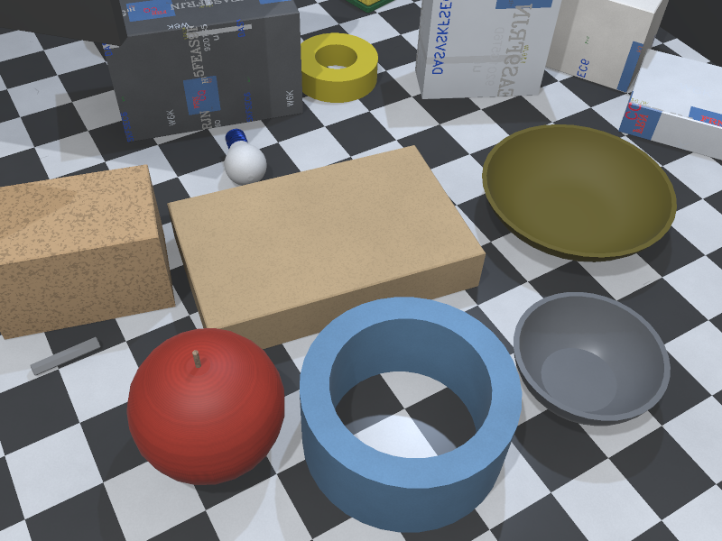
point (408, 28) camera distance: 640 mm
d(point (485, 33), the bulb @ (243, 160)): 195 mm
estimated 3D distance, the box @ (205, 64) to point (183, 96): 29 mm
